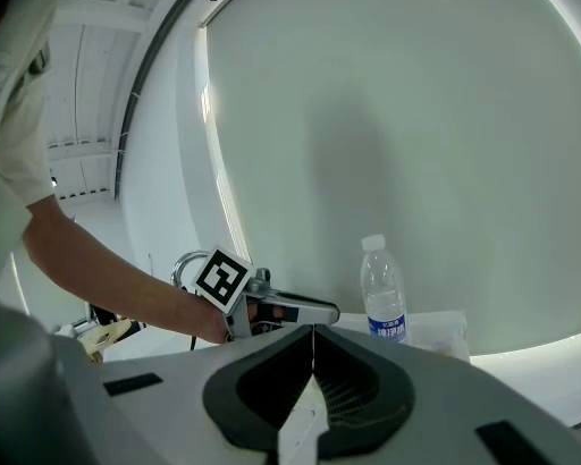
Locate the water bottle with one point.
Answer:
[381,294]

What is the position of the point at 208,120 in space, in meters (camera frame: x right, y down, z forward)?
(-0.414, -0.549, 0.747)

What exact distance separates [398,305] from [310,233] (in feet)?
1.325

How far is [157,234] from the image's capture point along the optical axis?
972mm

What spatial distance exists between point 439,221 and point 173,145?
1.010 m

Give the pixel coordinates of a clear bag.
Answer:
[440, 330]

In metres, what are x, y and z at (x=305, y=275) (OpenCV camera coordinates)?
(0.056, 0.159, 0.625)

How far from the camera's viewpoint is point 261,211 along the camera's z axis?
68.5cm

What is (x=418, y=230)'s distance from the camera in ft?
1.245

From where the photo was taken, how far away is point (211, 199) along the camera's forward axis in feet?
2.370

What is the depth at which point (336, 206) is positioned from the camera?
50.4 centimetres

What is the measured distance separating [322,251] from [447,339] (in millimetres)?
426

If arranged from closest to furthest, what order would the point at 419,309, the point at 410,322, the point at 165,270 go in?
1. the point at 410,322
2. the point at 419,309
3. the point at 165,270

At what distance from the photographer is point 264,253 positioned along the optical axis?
2.373ft

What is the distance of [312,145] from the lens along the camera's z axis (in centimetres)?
50.7

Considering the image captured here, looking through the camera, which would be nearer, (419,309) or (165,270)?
(419,309)

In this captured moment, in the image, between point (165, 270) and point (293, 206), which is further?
point (165, 270)

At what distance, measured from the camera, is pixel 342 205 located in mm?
493

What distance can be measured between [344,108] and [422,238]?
430 mm
